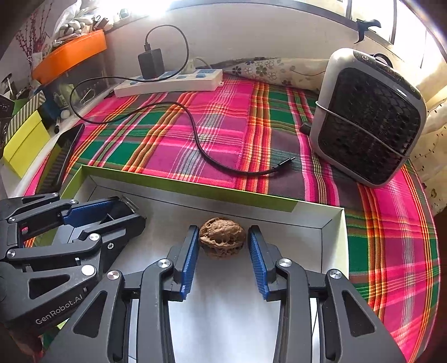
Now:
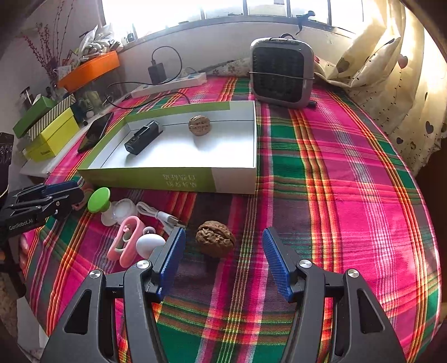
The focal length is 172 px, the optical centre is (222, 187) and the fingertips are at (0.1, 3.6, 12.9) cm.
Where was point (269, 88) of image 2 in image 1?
[348, 149]
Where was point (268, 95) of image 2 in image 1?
[340, 158]
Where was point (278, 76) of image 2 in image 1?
[370, 137]
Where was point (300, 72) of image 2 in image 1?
[405, 141]
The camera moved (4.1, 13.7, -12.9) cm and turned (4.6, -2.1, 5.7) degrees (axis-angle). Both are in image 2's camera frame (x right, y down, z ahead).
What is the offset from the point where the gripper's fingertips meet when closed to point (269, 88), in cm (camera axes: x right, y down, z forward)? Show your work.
In image 1: (348, 149)
Lens distortion: too large to triangulate
Depth by eye ≈ 26.4 cm
Right of the camera ≈ 8.4 cm
Down from the camera ≈ -17.8 cm
From the fingertips = (right, down, depth) − fingertips = (8.4, -17.8, 26.4) − (0.1, 3.6, 12.9) = (8.3, -21.4, 13.5) cm
Between the fingers? no
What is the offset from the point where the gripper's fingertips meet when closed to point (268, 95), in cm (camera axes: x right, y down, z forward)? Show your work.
In image 1: (340, 158)
Lens distortion: too large to triangulate
Depth by eye ≈ 27.5 cm
Right of the camera ≈ 8.4 cm
Down from the camera ≈ -16.8 cm
From the fingertips = (right, down, depth) − fingertips = (8.4, -16.8, 27.5) − (0.1, 3.6, 12.9) = (8.3, -20.4, 14.6) cm
Between the fingers? no
